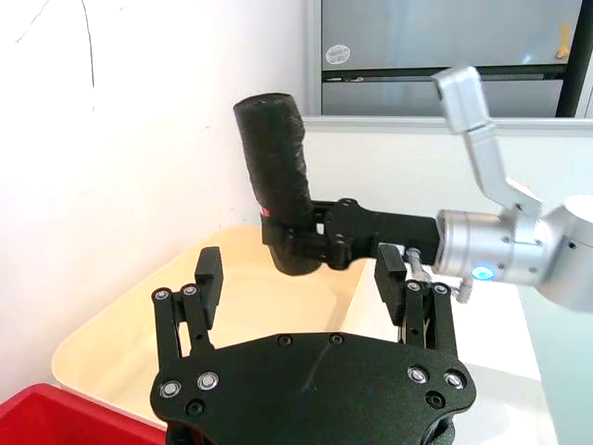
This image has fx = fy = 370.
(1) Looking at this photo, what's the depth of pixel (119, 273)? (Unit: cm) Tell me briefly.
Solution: The camera is 50.4 cm from pixel (119, 273).
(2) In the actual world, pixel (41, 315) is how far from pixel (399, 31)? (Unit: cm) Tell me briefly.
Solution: That's roughly 93.3 cm.
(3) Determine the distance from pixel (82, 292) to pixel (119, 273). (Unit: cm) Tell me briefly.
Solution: roughly 5.8 cm
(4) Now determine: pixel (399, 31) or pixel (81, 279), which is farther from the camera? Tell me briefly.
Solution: It's pixel (399, 31).
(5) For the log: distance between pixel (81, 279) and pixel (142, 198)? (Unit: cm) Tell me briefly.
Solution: About 13.6 cm.
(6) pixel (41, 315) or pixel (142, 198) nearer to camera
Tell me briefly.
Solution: Pixel (41, 315) sits closer.
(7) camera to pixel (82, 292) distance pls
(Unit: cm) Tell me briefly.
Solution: Estimated at 45.3 cm.
